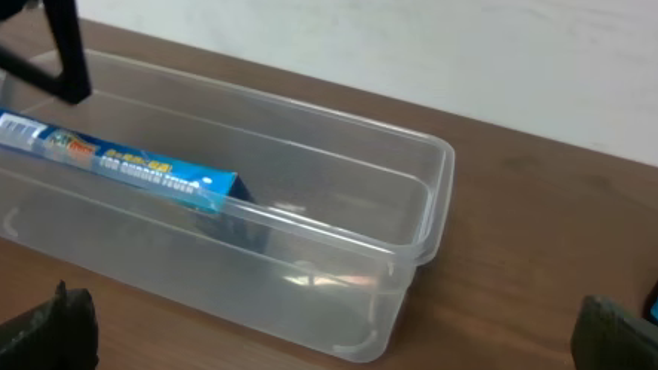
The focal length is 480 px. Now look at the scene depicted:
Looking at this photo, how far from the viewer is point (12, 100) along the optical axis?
327mm

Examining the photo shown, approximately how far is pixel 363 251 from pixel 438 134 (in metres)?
0.36

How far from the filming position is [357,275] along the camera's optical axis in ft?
0.77

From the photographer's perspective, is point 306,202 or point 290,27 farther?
point 290,27

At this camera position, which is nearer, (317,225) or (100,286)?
(317,225)

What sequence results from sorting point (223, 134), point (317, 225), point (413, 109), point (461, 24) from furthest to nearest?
point (413, 109) > point (461, 24) > point (223, 134) > point (317, 225)

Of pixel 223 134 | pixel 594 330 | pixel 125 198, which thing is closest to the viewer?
pixel 594 330

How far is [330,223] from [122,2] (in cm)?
53.8

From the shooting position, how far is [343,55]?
61.7 cm

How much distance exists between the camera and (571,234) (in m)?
0.42

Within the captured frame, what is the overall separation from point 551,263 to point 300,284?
232mm

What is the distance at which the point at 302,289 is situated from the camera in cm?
25.5

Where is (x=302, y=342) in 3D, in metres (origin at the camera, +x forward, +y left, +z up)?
(0.289, 0.016, -0.092)

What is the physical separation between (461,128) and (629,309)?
27.8 cm

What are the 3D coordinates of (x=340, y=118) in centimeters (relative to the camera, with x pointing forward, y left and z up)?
(32.9, -0.8, 4.6)

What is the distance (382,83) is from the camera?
0.62 meters

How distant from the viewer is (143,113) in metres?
0.37

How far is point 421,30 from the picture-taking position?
0.56 metres

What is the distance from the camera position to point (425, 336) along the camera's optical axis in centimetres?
31.0

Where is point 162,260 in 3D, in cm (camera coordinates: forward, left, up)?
(28.3, 9.6, -4.4)

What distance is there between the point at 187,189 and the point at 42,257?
0.500 feet

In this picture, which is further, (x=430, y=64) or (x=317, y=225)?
(x=430, y=64)

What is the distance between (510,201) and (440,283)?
5.82 inches
